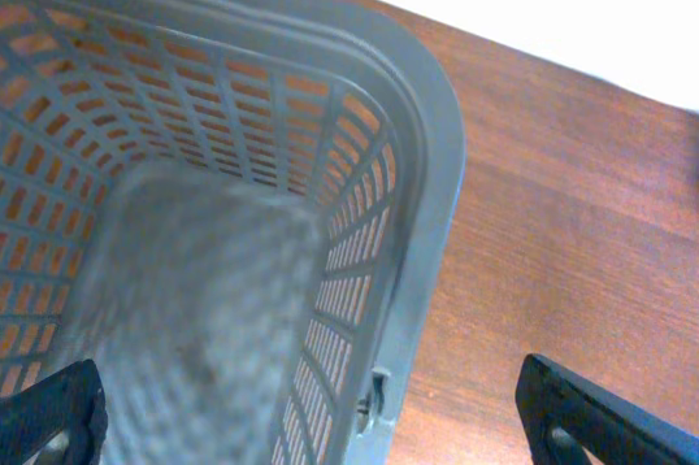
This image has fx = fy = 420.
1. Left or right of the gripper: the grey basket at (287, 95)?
It's left for the grey basket at (287, 95).
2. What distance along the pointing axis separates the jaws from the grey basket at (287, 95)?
About 18.1 centimetres along the axis.
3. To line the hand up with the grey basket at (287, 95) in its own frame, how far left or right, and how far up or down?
Go 1.4 centimetres to the left and 3.6 centimetres up.
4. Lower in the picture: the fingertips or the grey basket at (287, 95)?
In the picture, the fingertips appear lower than the grey basket at (287, 95).
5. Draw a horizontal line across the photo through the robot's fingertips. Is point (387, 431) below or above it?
Point (387, 431) appears below the robot's fingertips in the photo.
